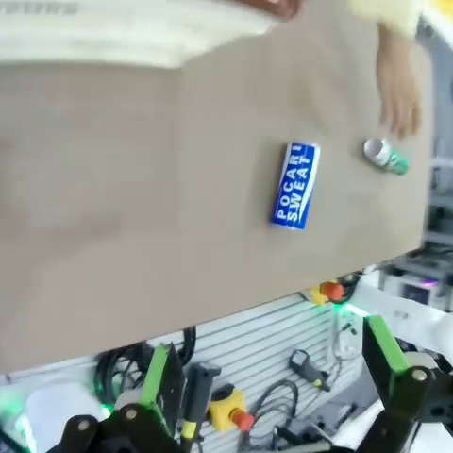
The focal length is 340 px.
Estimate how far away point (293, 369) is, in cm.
88.2
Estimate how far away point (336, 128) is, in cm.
59.8
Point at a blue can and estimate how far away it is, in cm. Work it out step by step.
Position in the image: (295, 185)
Edge pixels: (286, 228), (304, 144)
Span in pixels = √((304 - 286)² + (228 - 144)²) = 86 px
Physical span ≈ 13.0 cm
Distance = focal length · physical span / span in pixels = 340 · 13.0 / 86 = 51.4 cm
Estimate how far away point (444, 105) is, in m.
3.434
